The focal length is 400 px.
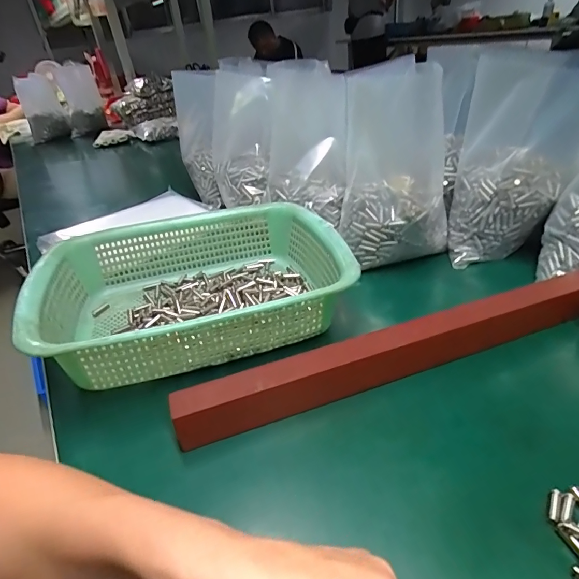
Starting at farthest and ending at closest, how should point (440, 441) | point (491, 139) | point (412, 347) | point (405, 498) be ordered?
point (491, 139), point (412, 347), point (440, 441), point (405, 498)

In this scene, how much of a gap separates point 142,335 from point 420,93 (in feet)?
1.364

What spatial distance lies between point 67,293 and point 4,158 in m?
1.705

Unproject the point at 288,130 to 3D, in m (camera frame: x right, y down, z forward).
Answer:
(-0.002, -0.225, 0.571)

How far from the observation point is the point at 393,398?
0.328 m

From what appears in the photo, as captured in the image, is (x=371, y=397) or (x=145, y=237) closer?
(x=371, y=397)

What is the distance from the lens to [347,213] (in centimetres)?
49.7

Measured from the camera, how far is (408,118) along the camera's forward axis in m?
0.496

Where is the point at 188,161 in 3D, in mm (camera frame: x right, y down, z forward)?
(-184, -232, 735)

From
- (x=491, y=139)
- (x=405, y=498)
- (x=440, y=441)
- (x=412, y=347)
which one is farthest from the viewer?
(x=491, y=139)

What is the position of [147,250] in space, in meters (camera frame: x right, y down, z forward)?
(-0.173, -0.047, 0.492)

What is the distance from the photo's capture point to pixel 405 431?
301 millimetres

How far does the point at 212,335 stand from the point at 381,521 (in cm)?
18.4

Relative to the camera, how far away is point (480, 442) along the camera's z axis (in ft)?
0.947

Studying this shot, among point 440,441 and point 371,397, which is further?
point 371,397

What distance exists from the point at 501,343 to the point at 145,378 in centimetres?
32.2

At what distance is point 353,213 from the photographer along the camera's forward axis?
48.8 centimetres

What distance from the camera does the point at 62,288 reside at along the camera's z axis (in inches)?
16.48

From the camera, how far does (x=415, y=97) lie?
484mm

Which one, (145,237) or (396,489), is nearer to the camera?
(396,489)

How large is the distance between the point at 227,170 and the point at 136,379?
38.9cm

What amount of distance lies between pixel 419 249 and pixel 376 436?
267mm

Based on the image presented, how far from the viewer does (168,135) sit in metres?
1.244
